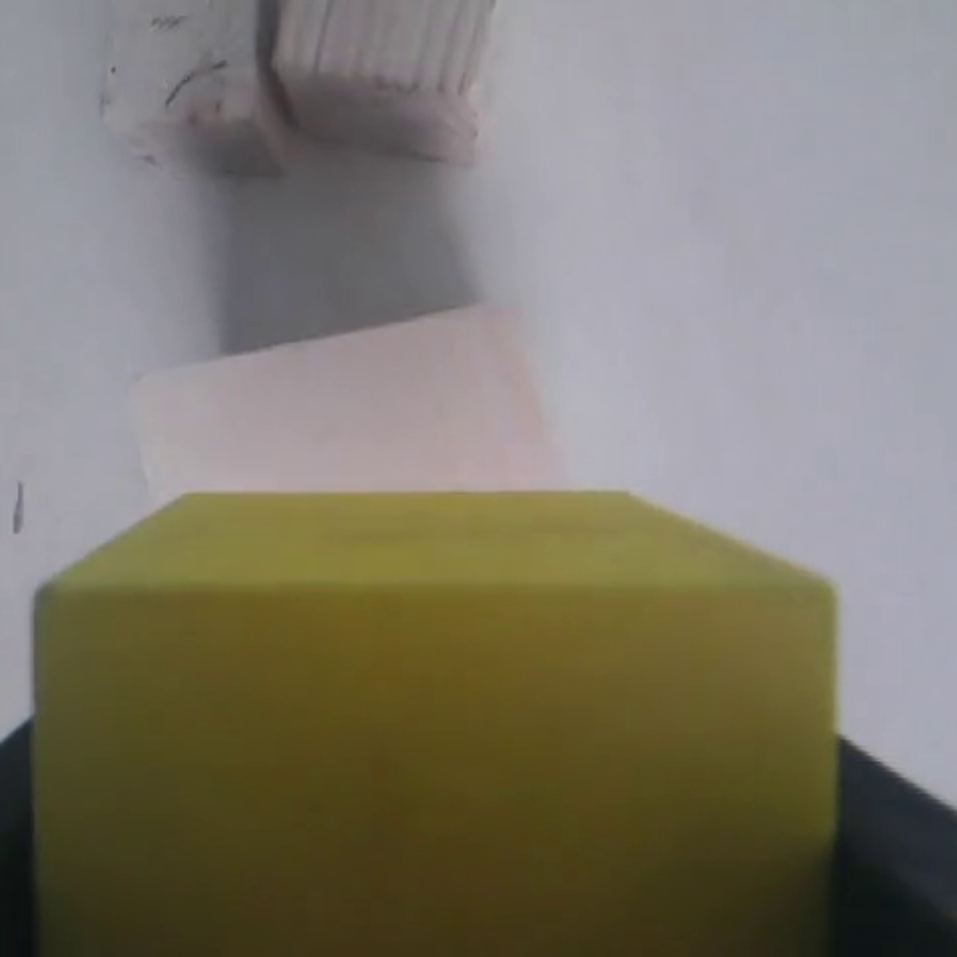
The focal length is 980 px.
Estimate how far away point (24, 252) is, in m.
0.286
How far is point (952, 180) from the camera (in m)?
0.268
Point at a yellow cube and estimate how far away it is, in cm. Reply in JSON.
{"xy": [347, 726], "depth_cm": 7.0}
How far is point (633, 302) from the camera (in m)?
0.271
